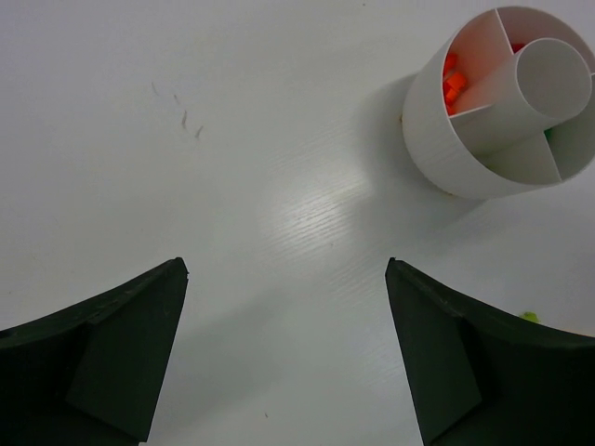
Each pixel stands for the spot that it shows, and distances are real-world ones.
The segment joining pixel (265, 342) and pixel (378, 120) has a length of 0.236 m.
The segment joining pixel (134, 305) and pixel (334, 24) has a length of 0.349 m.
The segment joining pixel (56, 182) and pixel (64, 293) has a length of 0.094 m.
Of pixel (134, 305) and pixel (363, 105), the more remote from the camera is pixel (363, 105).
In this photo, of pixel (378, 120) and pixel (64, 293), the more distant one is pixel (378, 120).
